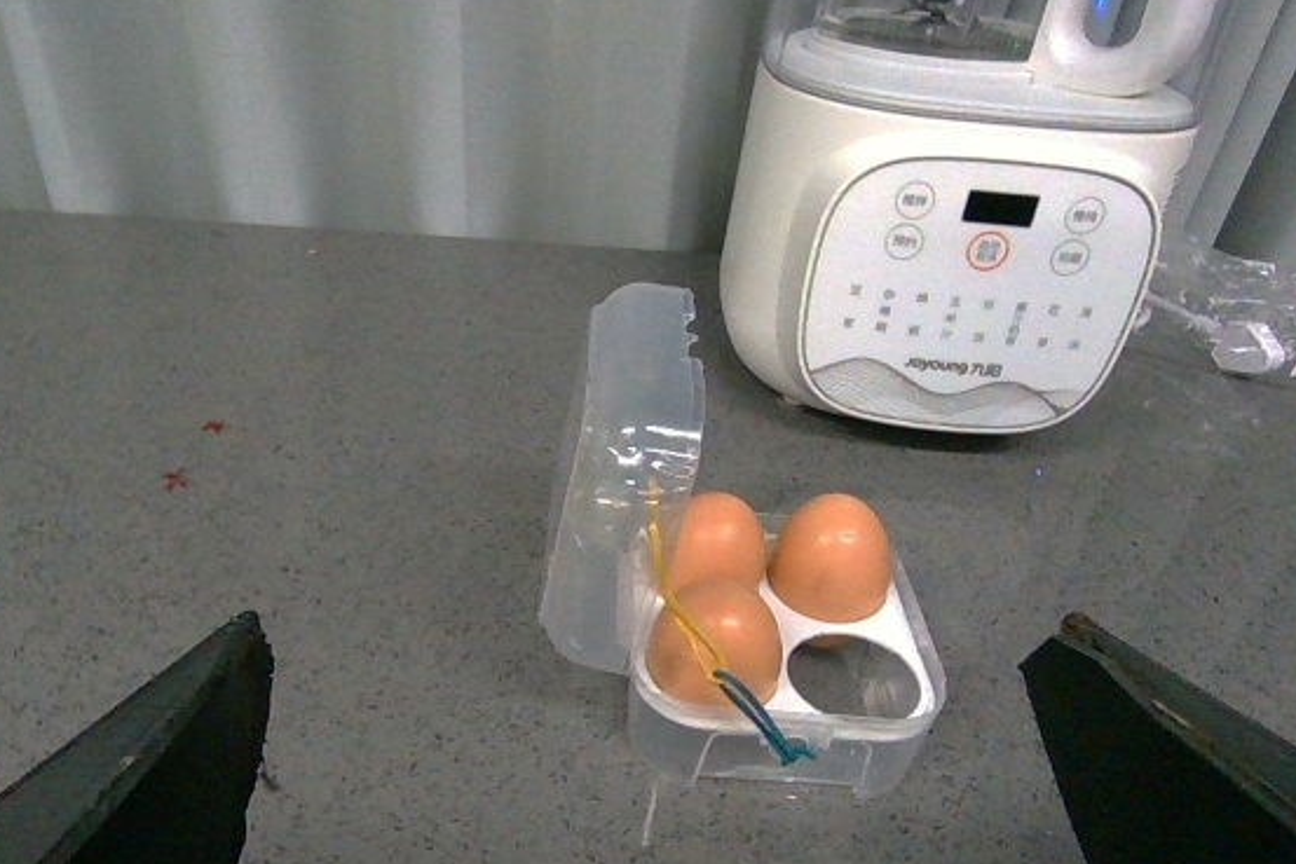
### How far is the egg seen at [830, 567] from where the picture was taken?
32 centimeters.

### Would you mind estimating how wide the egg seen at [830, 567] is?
4 centimeters.

